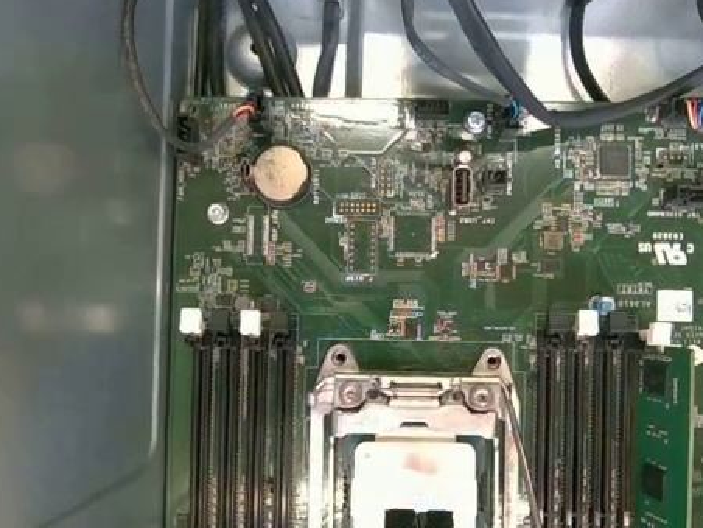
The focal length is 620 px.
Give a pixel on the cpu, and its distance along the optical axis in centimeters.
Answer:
[411,486], 21.1 centimeters

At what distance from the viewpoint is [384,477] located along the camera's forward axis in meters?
0.21

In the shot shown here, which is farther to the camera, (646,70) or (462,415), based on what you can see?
(646,70)

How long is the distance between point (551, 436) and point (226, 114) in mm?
168

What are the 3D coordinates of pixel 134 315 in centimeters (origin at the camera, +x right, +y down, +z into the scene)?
(-7.2, 1.7, 20.8)

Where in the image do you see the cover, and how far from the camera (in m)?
(411, 393), 0.216 m

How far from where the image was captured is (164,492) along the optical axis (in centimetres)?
22.7

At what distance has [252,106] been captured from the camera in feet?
0.71

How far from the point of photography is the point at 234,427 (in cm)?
22.3

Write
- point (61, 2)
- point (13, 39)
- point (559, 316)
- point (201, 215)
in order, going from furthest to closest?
point (201, 215), point (559, 316), point (61, 2), point (13, 39)

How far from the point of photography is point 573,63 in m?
0.24

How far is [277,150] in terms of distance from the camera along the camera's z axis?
0.23 metres

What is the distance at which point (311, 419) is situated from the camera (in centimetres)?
22.2

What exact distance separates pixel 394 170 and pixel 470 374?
80 millimetres

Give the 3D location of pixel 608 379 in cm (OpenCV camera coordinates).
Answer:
(9.2, 4.1, 21.4)

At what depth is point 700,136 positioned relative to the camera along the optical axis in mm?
224

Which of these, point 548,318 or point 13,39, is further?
point 548,318

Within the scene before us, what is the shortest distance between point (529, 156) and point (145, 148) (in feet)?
0.45

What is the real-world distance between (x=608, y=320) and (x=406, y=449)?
8.2 centimetres
